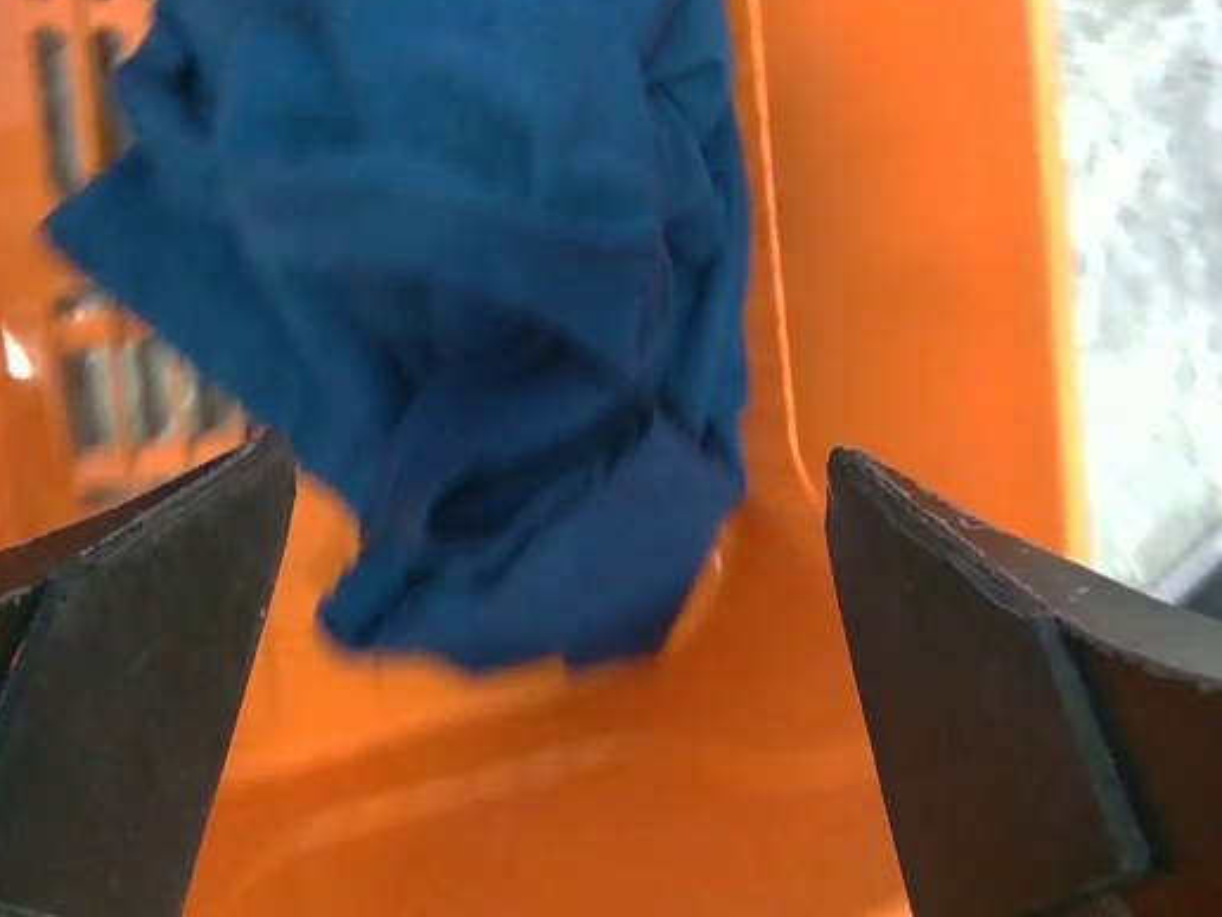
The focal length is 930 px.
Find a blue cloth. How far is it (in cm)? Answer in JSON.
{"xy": [425, 200], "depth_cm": 21.9}
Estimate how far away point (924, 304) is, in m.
0.26
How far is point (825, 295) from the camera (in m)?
0.30
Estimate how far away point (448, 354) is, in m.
0.25
